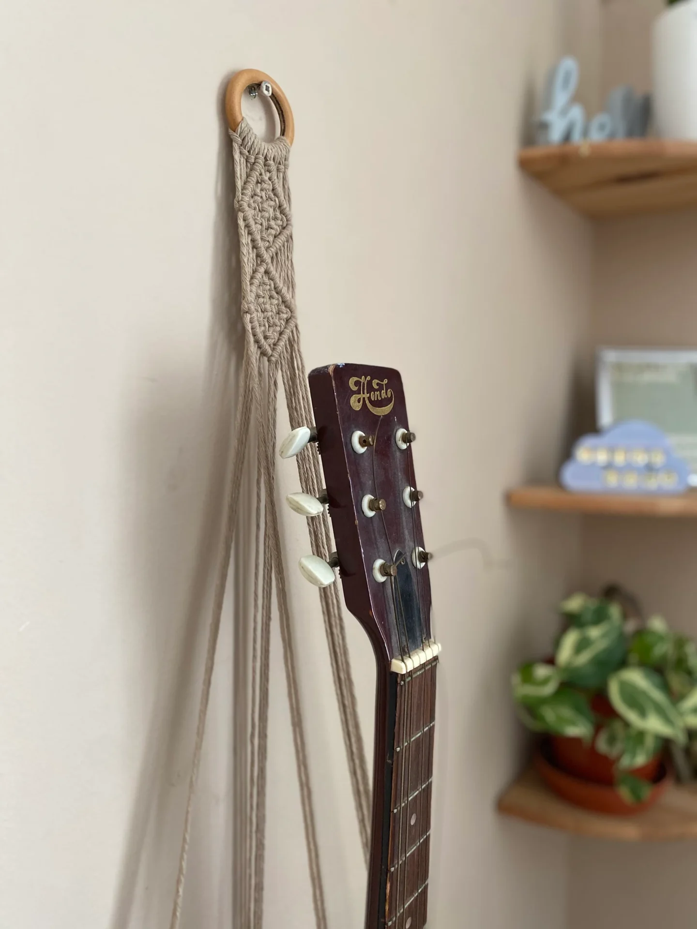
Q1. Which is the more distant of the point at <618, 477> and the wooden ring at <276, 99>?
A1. the point at <618, 477>

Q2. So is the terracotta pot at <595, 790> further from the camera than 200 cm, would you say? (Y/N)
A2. N

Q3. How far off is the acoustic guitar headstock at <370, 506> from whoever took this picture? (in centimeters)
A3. approximately 67.8 cm

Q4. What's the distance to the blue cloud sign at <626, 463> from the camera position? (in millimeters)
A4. approximately 1179 mm

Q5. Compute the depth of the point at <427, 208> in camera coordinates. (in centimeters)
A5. approximately 98.5 cm

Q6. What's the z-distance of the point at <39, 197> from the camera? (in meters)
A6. approximately 0.647 m

